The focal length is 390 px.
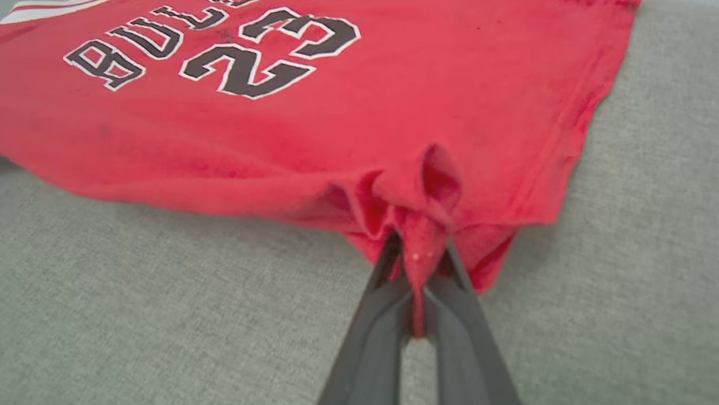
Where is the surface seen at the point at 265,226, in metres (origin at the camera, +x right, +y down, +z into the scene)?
(-0.041, 0.011, 0.178)

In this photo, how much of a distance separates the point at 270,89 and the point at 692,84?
0.23m

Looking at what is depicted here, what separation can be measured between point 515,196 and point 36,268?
21.9 cm

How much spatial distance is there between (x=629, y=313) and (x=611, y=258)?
0.072 ft

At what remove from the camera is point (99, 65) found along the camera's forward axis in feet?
0.89

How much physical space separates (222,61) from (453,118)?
0.496ft

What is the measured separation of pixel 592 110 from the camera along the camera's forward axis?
178 mm

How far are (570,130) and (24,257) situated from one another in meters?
0.27

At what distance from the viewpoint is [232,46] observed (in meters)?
0.26

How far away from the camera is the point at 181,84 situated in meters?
0.24

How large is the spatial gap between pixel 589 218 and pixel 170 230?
185 millimetres

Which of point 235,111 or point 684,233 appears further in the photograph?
point 235,111

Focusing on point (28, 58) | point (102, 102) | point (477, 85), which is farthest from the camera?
point (28, 58)

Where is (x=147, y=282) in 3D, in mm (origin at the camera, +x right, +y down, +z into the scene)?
(-89, 34, 176)

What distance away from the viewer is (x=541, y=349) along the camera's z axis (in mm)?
126

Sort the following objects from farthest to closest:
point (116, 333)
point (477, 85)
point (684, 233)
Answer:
point (477, 85) > point (116, 333) > point (684, 233)

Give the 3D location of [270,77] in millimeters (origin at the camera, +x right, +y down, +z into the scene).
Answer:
(-50, -71, 231)

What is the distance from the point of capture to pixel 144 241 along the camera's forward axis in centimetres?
18.9

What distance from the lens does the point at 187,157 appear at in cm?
19.4

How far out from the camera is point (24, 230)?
209 mm

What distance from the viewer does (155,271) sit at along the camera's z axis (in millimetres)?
178

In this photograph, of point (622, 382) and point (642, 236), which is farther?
point (642, 236)

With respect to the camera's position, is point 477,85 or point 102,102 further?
point 102,102
